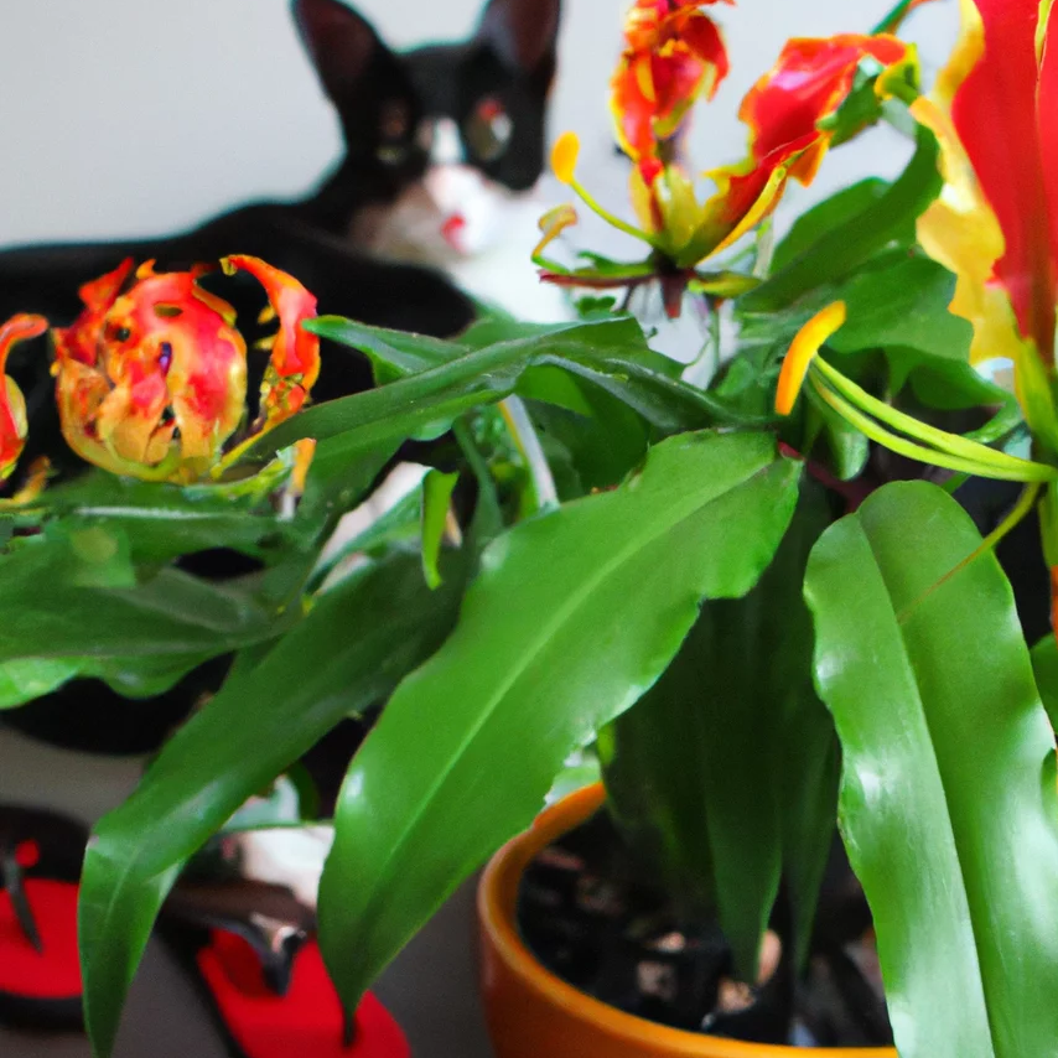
Query: Width of the green leaf at (538, 680) please. (in cm)
Result: roughly 3.6cm
Query: What is the real-world size of the green leaf at (538, 680) at its longest? (in cm)
Result: roughly 13.8cm
Query: Please check if the red and yellow flower at (175, 371)'s width goes beyond 10cm.
Result: nope
Query: Is it the pot rim at (603, 1014) or the green leaf at (538, 680) that's farther from the camera?
Result: the pot rim
